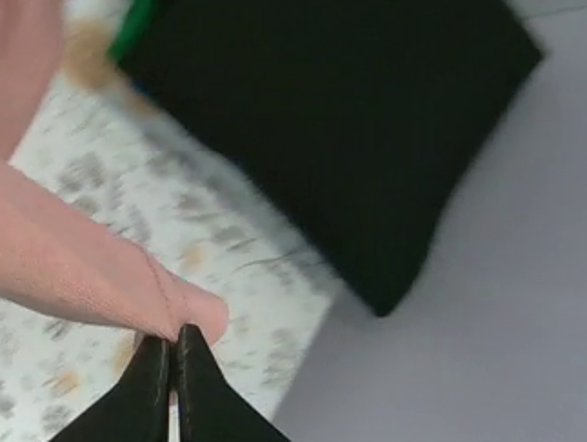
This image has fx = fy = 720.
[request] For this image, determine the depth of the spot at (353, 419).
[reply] It's about 49.5 cm away.
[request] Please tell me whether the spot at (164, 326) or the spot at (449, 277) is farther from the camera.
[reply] That would be the spot at (449, 277).
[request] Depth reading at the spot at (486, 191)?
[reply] Approximately 53.8 cm.
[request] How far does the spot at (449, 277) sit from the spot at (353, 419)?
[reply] Approximately 11.8 cm.
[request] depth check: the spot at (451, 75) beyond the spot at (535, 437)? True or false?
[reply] True.
